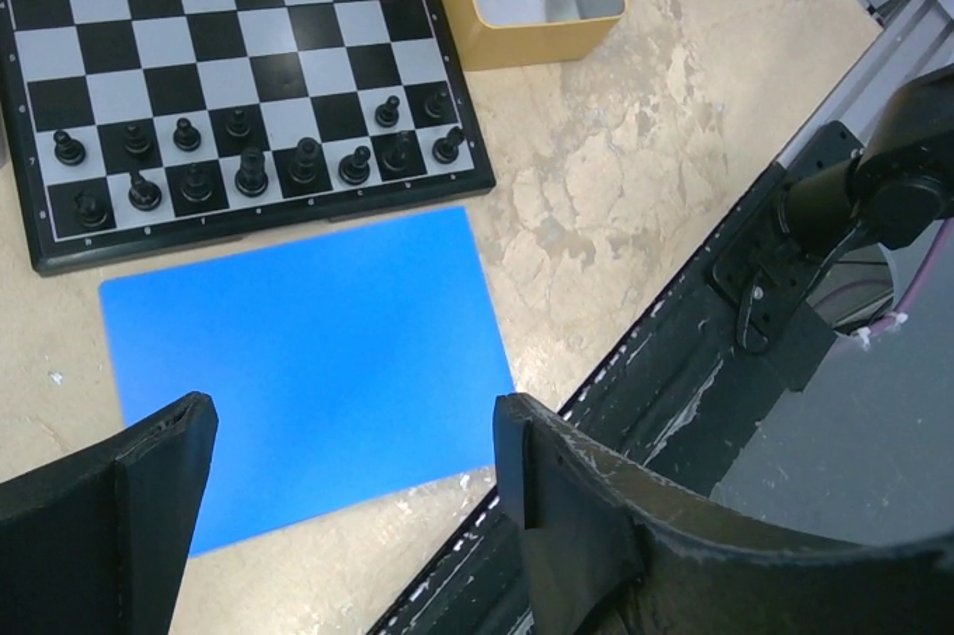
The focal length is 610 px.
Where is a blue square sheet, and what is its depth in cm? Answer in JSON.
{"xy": [328, 330], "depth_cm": 36.2}
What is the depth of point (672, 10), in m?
0.49
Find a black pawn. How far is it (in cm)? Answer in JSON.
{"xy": [68, 147], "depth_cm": 32.5}
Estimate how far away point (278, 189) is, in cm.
36.2
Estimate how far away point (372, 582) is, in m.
0.35
